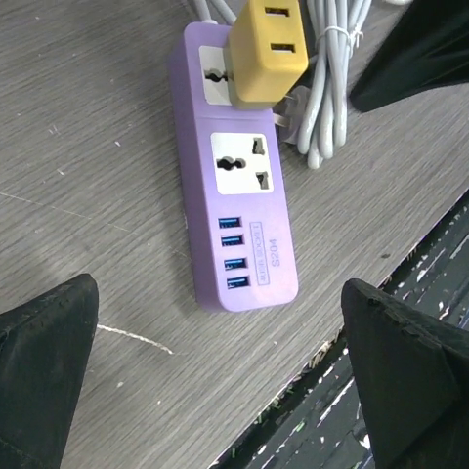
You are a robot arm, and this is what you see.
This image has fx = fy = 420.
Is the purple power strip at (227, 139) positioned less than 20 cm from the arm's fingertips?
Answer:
Yes.
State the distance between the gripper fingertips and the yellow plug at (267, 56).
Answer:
11.0 cm.
